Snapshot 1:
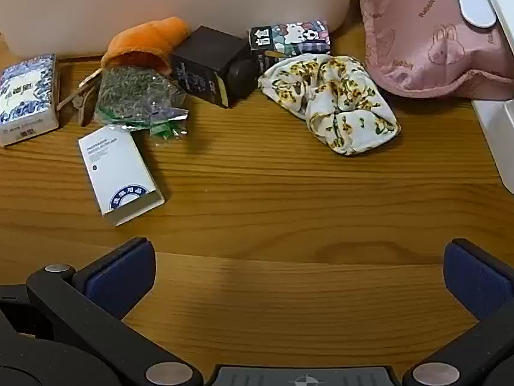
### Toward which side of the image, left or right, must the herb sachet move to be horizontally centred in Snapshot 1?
right

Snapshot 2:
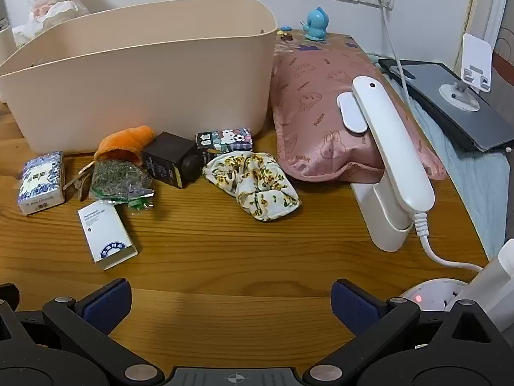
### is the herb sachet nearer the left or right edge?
left

